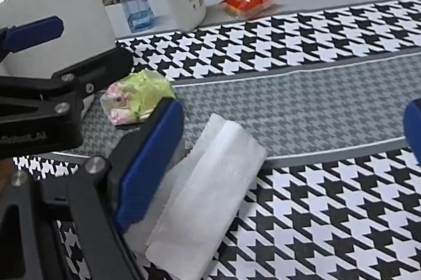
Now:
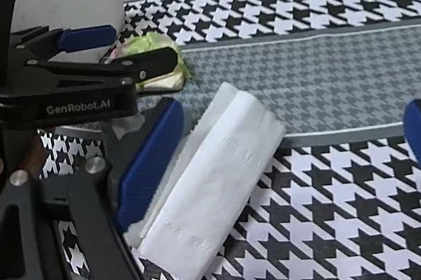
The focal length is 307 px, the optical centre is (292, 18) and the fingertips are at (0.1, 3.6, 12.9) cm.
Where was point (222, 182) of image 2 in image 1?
[215, 196]
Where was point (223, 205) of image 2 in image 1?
[217, 216]
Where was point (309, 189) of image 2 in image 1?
[289, 201]
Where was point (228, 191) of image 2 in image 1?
[220, 204]
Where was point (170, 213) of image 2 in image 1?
[172, 222]
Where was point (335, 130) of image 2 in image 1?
[309, 152]
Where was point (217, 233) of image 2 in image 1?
[212, 240]
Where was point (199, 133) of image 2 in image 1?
[194, 155]
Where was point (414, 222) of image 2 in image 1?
[380, 226]
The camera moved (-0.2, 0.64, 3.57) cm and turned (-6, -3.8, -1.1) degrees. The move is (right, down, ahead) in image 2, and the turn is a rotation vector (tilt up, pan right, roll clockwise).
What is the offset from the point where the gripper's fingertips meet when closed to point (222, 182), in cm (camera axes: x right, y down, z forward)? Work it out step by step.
In image 1: (215, 196)
Lens distortion: too large to triangulate
Depth ~ 14.3 cm
Right of the camera ~ -3.7 cm
Down from the camera ~ 8.8 cm
Offset = (right, down, depth) - fingertips = (-3.7, 8.8, 14.3) - (0.1, 3.6, 12.9) = (-3.8, 5.2, 1.4) cm
Between the fingers? no
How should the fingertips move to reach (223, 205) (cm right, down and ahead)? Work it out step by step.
In image 1: (217, 216)
Lens distortion: too large to triangulate
Depth ~ 13.8 cm
Right of the camera ~ -3.7 cm
Down from the camera ~ 10.0 cm
Offset = (right, down, depth) - fingertips = (-3.7, 10.0, 13.8) - (0.1, 3.6, 12.9) = (-3.8, 6.4, 0.9) cm
Between the fingers? no
